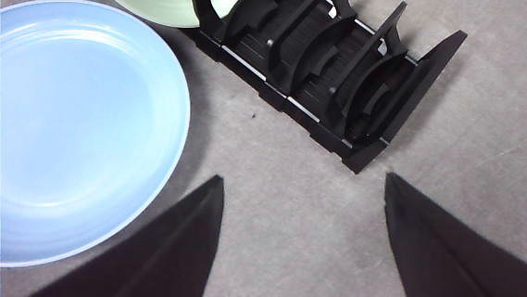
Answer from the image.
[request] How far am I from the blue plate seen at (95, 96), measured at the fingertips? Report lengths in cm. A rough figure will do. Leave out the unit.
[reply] 27
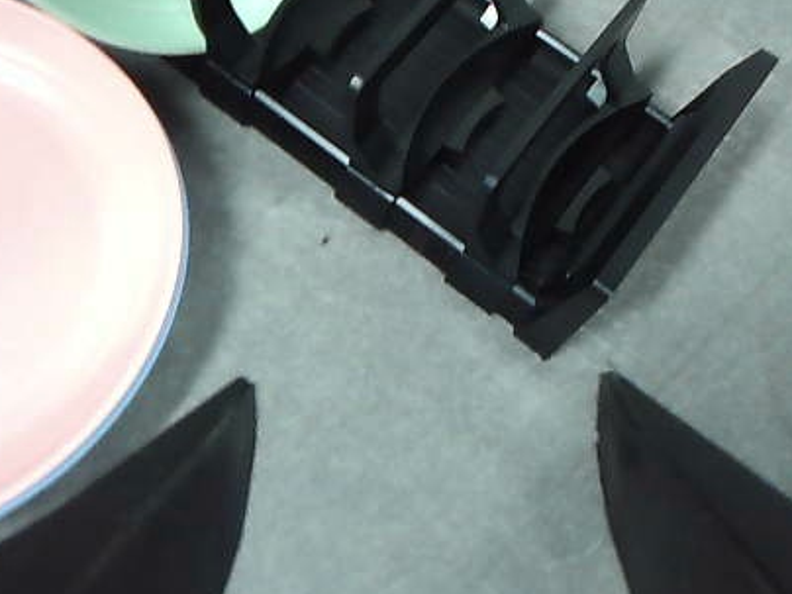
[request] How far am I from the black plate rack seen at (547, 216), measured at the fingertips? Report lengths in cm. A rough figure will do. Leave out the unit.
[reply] 23
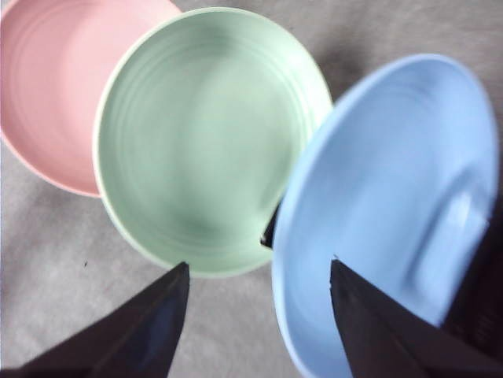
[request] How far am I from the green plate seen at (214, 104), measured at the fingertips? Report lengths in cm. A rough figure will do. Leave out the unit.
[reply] 19
